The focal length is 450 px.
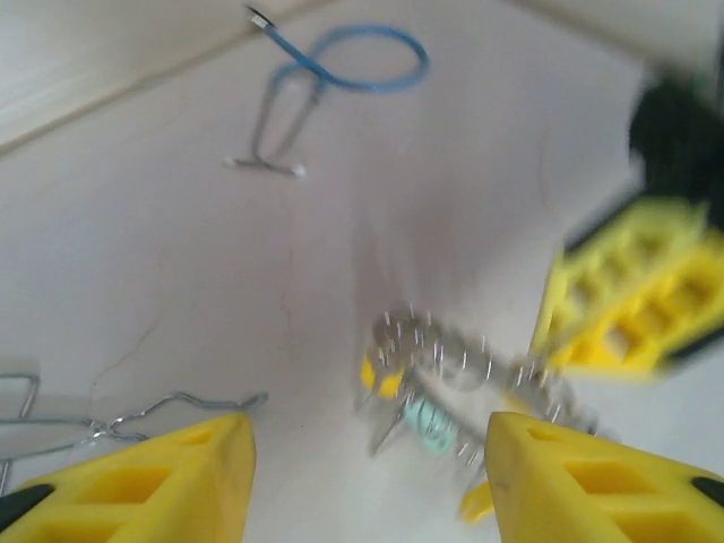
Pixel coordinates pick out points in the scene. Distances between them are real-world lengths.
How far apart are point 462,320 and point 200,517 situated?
12.78 inches

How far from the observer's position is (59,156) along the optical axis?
0.476m

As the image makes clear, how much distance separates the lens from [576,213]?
437 millimetres

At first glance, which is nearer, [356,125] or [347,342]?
[347,342]

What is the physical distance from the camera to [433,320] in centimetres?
37.3

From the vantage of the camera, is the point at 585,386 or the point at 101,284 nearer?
the point at 585,386

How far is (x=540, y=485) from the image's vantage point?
0.217 feet

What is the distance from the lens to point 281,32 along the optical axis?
1.982ft

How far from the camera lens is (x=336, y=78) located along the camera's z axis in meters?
0.542

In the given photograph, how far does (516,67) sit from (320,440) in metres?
0.507

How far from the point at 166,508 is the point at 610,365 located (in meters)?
0.133

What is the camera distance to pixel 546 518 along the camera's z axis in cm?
6.4

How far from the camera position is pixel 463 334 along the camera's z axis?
1.205ft

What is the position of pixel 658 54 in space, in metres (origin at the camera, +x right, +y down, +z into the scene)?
(0.396, -0.289, 0.589)

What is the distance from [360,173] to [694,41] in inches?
19.15

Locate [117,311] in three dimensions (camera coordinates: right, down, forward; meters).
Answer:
(-0.209, 0.035, 0.376)

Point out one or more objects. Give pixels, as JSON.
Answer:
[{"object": "keyring", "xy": [482, 365]}, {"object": "yellow-headed key", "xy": [386, 377]}]

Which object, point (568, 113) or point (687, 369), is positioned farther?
point (568, 113)
